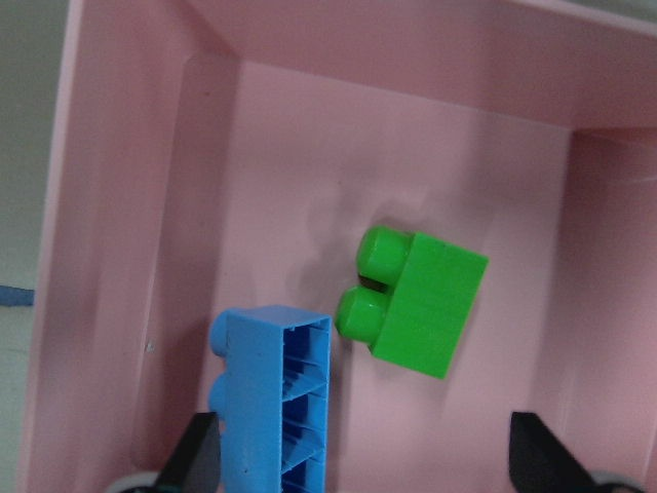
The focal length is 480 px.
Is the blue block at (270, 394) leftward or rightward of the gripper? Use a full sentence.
In the photo, the blue block at (270, 394) is found to the left of the gripper.

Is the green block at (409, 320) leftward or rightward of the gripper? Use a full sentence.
In the photo, the green block at (409, 320) is found to the right of the gripper.

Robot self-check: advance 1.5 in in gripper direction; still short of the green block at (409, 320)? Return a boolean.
True

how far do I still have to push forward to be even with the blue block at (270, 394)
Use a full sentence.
In the gripper's forward direction, the gap from the tips to the blue block at (270, 394) measures 1.5 in.

